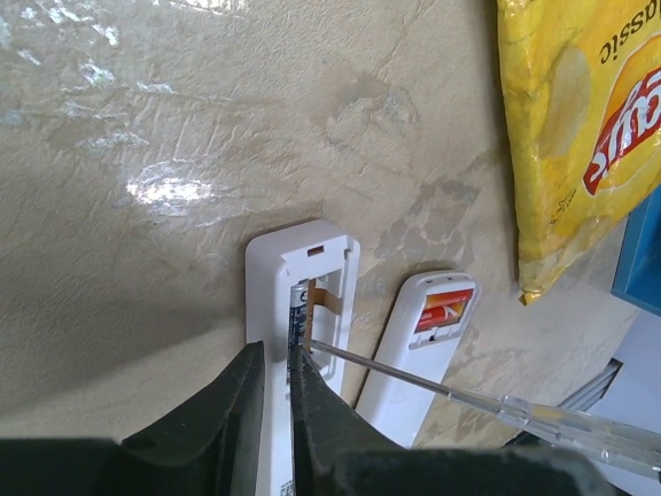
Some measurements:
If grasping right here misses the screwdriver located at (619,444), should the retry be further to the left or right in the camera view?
Right.
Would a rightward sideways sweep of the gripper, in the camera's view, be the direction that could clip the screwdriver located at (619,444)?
Yes.
